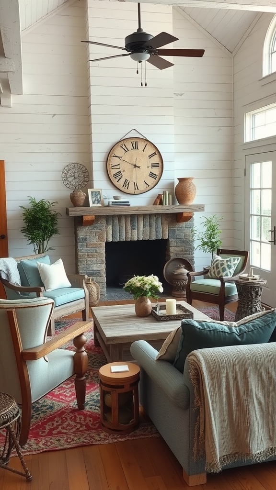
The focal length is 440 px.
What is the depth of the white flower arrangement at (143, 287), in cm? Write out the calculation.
Edge pixels: (123, 288), (162, 284)
Actual size ≈ 34.2 cm
Apparent size = √((162 - 123)² + (288 - 284)²) = 39 px
Depth = focal length · actual size / apparent size = 440 · 34.2 / 39 = 385.8 cm
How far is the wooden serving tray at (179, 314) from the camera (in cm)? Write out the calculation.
Edge pixels: (151, 313), (192, 312)
Actual size ≈ 36.7 cm
Apparent size = √((192 - 151)² + (313 - 312)²) = 41 px
Depth = focal length · actual size / apparent size = 440 · 36.7 / 41 = 393.9 cm
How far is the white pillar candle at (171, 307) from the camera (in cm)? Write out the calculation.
Edge pixels: (171, 298), (170, 315)
Actual size ≈ 14.5 cm
Apparent size = √((171 - 170)² + (315 - 298)²) = 17 px
Depth = focal length · actual size / apparent size = 440 · 14.5 / 17 = 375.3 cm
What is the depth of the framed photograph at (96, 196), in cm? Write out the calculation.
Edge pixels: (95, 188), (95, 207)
Actual size ≈ 25.8 cm
Apparent size = 207 - 188 = 19 px
Depth = focal length · actual size / apparent size = 440 · 25.8 / 19 = 597.5 cm
